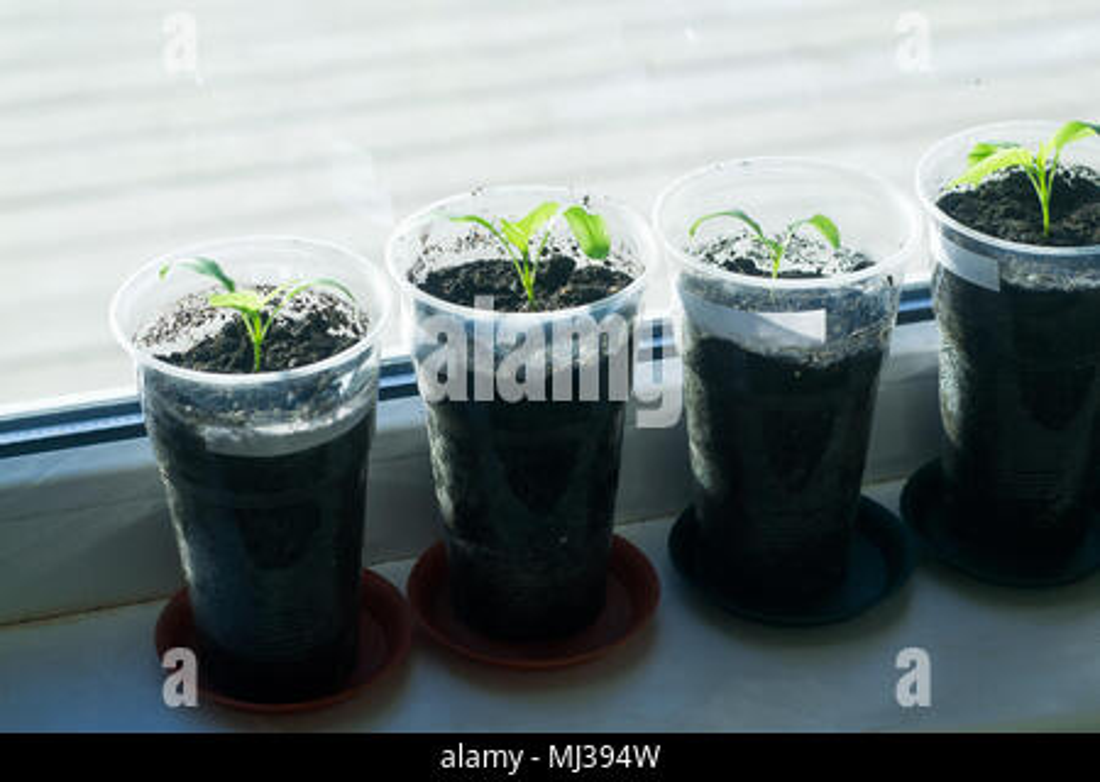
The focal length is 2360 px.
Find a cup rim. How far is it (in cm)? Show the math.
Location: (260, 375)
Opposite edges: (111, 323), (392, 306)
Size in pixels = √((392 − 111)² + (323 − 306)²) = 282 px
Actual size ≈ 9.7 cm
Depth = focal length × actual size / size in pixels = 2360 × 9.7 / 282 = 81.2 cm
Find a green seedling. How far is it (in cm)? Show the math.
Location: (253, 301)
Opposite edges: (162, 277), (353, 299)
Size in pixels = √((353 − 162)² + (299 − 277)²) = 192 px
Actual size ≈ 6.4 cm
Depth = focal length × actual size / size in pixels = 2360 × 6.4 / 192 = 78.7 cm
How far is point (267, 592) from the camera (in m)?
0.803
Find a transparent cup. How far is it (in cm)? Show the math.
Location: (262, 472)
Opposite edges: (243, 238), (282, 697)
Size in pixels = √((282 − 243)² + (697 − 238)²) = 461 px
Actual size ≈ 15.4 cm
Depth = focal length × actual size / size in pixels = 2360 × 15.4 / 461 = 78.8 cm
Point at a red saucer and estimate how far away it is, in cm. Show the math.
Location: (372, 643)
Opposite edges: (157, 653), (411, 636)
Size in pixels = √((411 − 157)² + (653 − 636)²) = 255 px
Actual size ≈ 9.4 cm
Depth = focal length × actual size / size in pixels = 2360 × 9.4 / 255 = 87.0 cm
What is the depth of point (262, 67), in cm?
88.0
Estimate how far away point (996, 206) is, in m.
0.850
